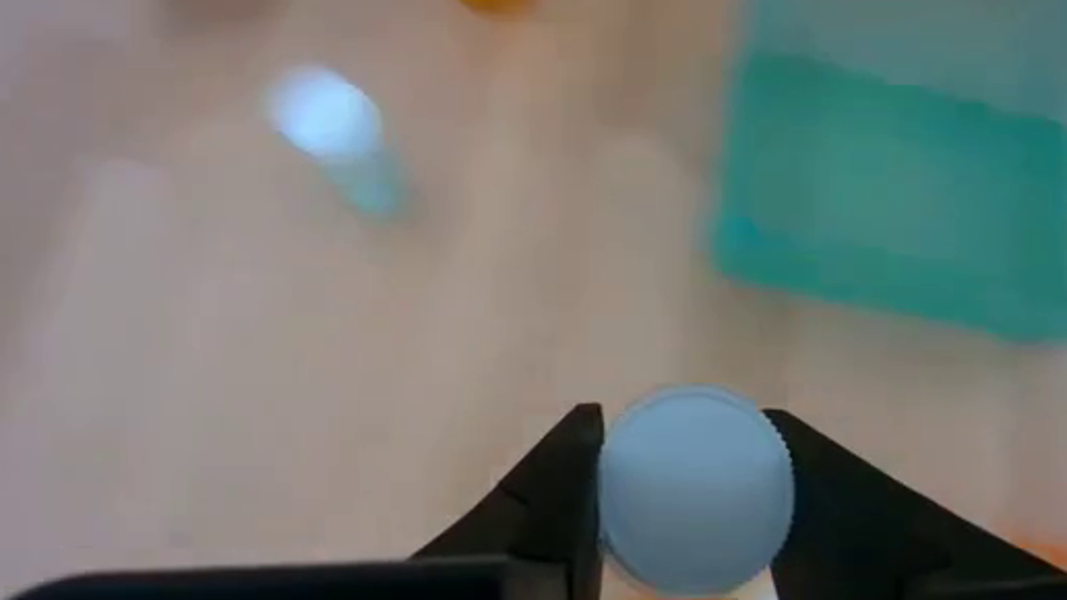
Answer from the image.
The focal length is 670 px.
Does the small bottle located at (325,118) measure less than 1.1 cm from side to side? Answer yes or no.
No.

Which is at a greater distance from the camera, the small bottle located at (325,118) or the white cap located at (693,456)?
The small bottle.

